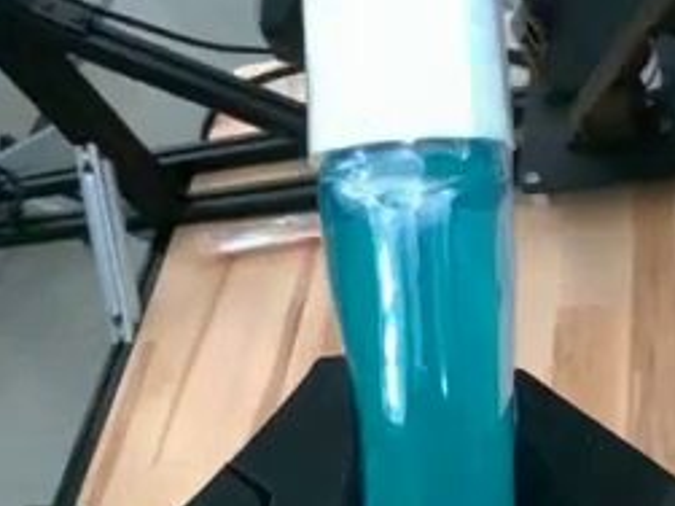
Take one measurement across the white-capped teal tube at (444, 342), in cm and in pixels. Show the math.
Actual span ≈ 1.7 cm
Edges: (344, 347), (511, 339)
Span in the image = √((511 - 344)² + (347 - 339)²) = 167 px
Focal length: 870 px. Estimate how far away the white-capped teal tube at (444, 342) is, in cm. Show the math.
Depth = focal length × actual span / span in the image = 870 × 1.7 / 167 = 8.9 cm
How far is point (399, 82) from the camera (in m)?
0.083
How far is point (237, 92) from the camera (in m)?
0.580
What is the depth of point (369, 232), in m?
0.083
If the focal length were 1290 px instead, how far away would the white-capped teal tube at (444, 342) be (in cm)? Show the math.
Depth = focal length × actual span / span in the image = 1290 × 1.7 / 167 = 13.1 cm
